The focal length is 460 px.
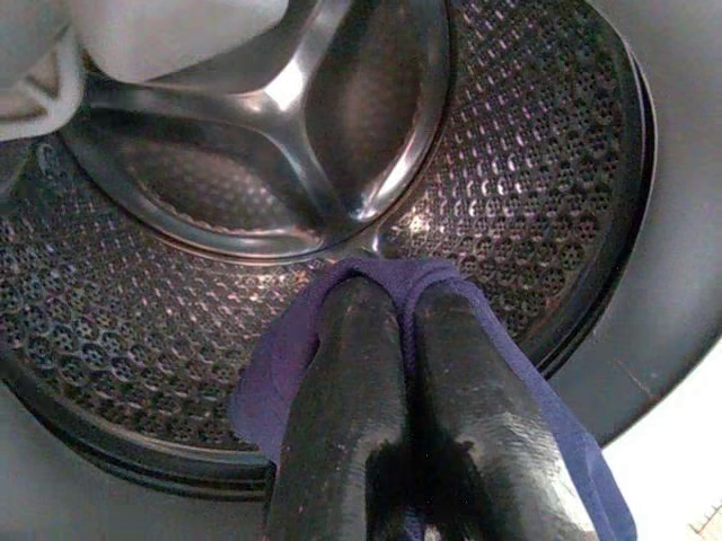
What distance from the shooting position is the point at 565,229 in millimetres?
359

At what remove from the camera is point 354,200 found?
0.574 m

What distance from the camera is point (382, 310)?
0.241 ft

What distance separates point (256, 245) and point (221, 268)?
5.5 centimetres

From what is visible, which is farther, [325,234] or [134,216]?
[325,234]

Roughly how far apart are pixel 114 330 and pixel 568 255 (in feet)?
1.214

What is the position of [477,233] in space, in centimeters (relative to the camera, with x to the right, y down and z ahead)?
(11.6, -3.2, 47.4)

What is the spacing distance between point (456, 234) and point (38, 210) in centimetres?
39.8

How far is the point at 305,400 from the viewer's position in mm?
60

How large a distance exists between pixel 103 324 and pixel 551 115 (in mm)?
422

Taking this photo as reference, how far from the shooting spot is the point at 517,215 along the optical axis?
42.8 cm

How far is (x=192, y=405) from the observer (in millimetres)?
358

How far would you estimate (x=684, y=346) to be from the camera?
210 mm

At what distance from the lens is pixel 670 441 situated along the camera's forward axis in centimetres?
22.8

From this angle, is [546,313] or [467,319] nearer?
[467,319]

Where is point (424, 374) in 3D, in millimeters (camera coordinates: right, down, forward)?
(8, 15, 63)

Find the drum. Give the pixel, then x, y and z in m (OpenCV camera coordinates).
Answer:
(496, 148), at (0.134, -0.119, 0.464)

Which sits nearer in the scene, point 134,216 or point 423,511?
point 423,511
